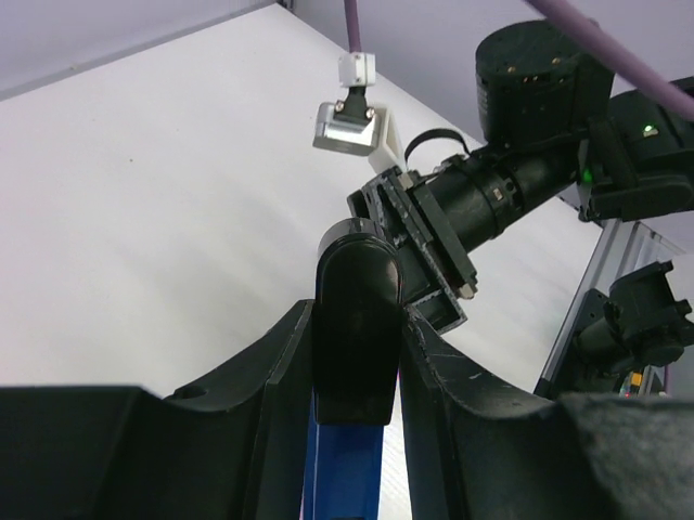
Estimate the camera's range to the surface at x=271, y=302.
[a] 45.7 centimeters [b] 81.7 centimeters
a
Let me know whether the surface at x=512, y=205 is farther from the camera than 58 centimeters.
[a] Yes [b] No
b
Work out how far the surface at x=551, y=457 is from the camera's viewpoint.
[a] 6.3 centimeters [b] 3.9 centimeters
b
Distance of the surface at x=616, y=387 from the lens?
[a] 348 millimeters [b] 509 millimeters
b
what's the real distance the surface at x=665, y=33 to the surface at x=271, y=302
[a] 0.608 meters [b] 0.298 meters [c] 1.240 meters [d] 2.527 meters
a
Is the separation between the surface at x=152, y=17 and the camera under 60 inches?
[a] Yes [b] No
a
